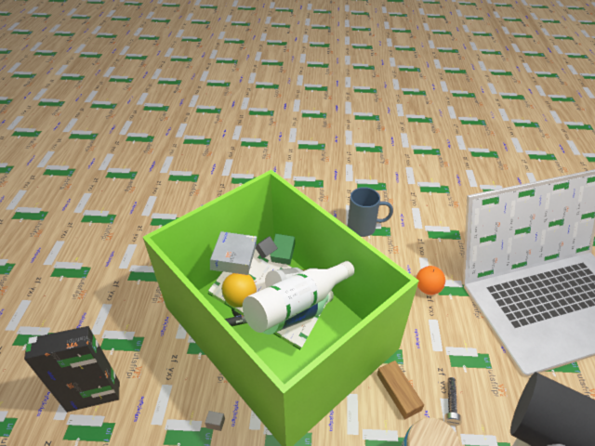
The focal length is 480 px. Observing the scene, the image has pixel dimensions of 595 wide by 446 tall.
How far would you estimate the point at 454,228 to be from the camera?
1.204 metres

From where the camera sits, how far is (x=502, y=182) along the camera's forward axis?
52.43 inches

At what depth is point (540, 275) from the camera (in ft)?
3.533

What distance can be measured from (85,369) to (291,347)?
37.4 centimetres

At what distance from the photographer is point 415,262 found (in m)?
1.123

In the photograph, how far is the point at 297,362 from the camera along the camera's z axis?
3.080 ft

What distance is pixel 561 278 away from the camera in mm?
1071

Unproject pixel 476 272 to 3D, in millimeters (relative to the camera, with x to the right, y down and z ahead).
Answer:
(402, 111, 1057)

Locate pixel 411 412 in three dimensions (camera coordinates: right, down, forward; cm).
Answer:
(20.4, 33.7, 84.5)

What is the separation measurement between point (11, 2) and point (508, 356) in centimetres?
250.6

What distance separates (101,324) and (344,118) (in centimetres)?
96.4

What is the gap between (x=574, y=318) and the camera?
3.266 feet

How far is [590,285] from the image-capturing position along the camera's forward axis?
105.5 centimetres

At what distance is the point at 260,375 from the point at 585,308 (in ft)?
2.436

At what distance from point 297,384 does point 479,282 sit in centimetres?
57.0

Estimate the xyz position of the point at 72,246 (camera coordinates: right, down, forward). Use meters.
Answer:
(-0.535, 0.056, 1.164)

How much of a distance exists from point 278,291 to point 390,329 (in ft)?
0.763

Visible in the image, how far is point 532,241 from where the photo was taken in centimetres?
106.4

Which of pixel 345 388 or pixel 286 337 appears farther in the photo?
pixel 286 337

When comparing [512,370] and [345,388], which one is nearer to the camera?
[345,388]
